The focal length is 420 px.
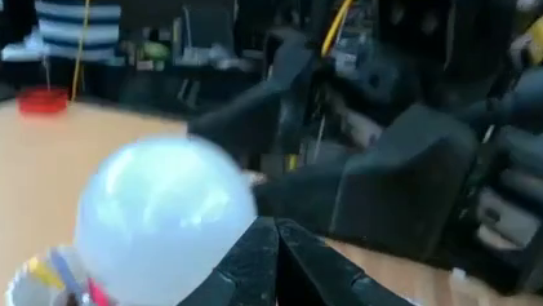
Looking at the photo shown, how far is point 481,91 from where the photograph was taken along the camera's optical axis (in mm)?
206

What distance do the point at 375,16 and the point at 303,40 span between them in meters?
0.046

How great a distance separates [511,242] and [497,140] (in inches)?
1.48

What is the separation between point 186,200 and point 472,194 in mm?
114

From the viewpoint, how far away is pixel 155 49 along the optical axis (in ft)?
6.961

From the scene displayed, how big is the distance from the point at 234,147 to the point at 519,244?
0.399 ft

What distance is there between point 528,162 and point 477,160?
0.018m

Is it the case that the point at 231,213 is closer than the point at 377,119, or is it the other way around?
the point at 231,213

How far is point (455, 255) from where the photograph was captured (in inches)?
7.07

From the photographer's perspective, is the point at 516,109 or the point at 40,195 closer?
the point at 516,109

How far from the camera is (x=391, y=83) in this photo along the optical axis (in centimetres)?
19.7

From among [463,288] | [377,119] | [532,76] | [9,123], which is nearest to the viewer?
[377,119]

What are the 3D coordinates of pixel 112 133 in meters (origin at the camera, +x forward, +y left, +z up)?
(1.007, 0.397, 0.048)

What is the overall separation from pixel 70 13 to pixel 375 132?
2065 mm

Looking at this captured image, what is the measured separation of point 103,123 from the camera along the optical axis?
1.077 metres

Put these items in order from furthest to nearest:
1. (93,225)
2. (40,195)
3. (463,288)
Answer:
(40,195) → (463,288) → (93,225)

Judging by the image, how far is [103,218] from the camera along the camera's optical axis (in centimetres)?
11.8

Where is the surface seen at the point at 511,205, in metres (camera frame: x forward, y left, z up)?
(0.160, -0.086, -0.019)

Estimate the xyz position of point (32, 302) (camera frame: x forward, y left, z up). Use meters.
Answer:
(0.305, 0.187, -0.118)

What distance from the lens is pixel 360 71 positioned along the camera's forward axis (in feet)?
0.689

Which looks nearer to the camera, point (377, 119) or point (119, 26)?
point (377, 119)

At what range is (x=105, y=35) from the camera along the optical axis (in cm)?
199.0

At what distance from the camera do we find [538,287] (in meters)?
0.165
